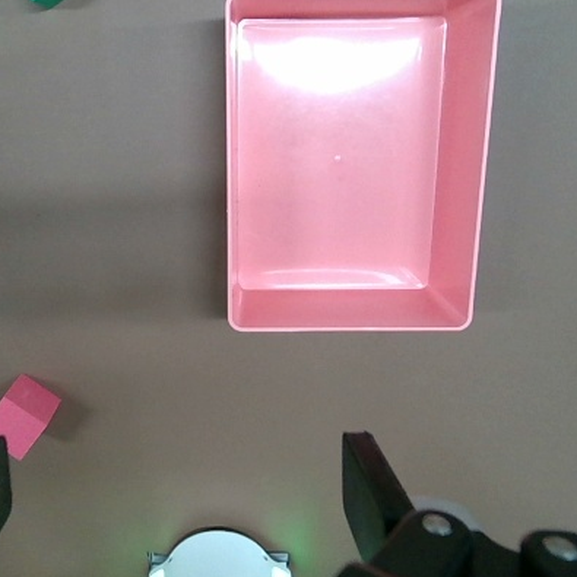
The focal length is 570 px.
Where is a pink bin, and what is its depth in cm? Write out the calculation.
Location: (361, 86)
Edge pixels: (228, 157), (485, 157)
Apparent size = 485 − 228 = 257 px
Actual size ≈ 25.2 cm
Distance from the camera = focal length × actual size ÷ apparent size = 570 × 25.2 ÷ 257 = 55.9 cm
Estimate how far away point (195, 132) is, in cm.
62.1
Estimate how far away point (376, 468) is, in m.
0.126
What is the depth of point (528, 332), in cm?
66.0
